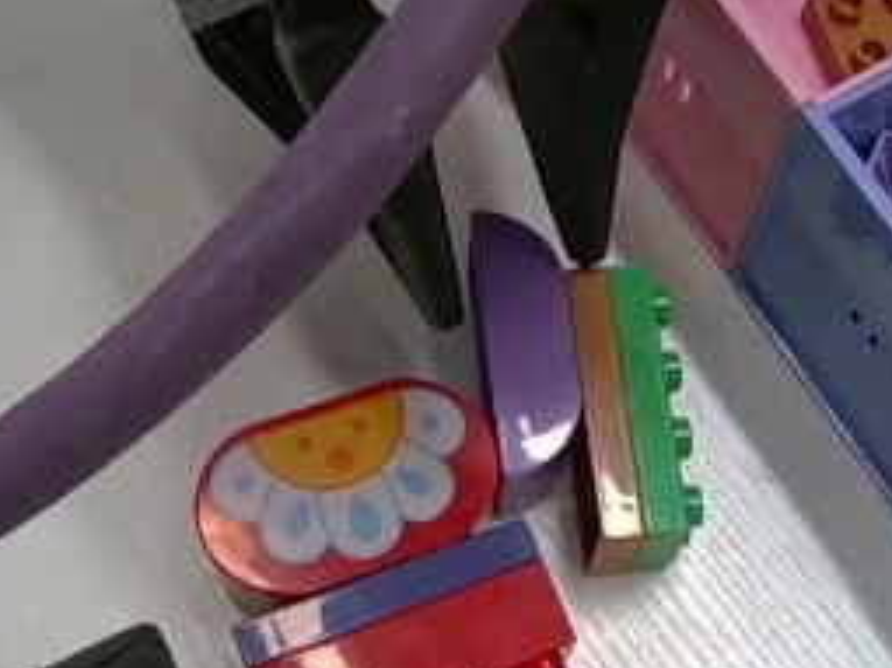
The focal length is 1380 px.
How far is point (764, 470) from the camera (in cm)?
33.1
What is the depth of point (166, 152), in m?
0.334
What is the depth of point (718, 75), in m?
0.296
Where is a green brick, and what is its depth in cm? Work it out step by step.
Pixel: (645, 309)
Edges: (644, 271), (672, 553)
Size in the image = sqrt((672 - 644)^2 + (553 - 271)^2) = 283 px
True size ≈ 6.4 cm
Distance from the camera = focal length * true size / size in the image = 1380 * 6.4 / 283 = 31.2 cm
